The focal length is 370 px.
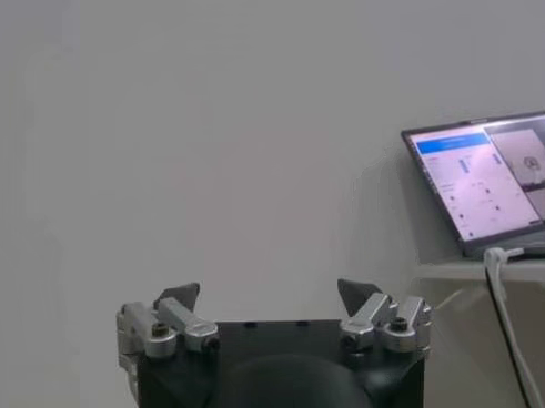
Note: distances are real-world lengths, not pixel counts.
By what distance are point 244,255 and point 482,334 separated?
0.46 metres

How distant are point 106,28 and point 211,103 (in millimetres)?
210

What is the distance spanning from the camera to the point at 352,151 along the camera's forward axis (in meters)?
0.68

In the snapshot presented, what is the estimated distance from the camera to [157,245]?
57.0 centimetres

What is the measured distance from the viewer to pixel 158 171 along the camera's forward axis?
0.59 metres

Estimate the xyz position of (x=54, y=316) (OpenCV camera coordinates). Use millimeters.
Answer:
(-323, 167, 525)

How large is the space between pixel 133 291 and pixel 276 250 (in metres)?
0.24

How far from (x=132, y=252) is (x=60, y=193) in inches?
5.57

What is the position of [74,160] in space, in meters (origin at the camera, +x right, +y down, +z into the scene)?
(-0.308, -0.068, 0.558)

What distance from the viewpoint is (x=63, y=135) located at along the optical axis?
1.831 feet

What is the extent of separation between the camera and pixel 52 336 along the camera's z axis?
521mm

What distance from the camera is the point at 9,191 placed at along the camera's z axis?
1.743ft

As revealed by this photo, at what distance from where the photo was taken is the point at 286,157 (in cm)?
64.6

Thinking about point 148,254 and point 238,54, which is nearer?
point 148,254

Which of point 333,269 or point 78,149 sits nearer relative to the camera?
point 78,149

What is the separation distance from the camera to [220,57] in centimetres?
63.9

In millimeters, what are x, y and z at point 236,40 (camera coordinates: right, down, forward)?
(-64, -291, 651)

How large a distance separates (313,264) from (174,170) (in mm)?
283

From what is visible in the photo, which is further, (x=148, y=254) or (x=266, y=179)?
(x=266, y=179)

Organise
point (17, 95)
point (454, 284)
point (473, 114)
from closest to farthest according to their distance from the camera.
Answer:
point (17, 95) → point (454, 284) → point (473, 114)

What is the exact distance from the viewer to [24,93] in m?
0.55

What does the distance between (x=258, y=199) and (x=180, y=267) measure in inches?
6.72

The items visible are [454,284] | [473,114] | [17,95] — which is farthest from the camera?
[473,114]
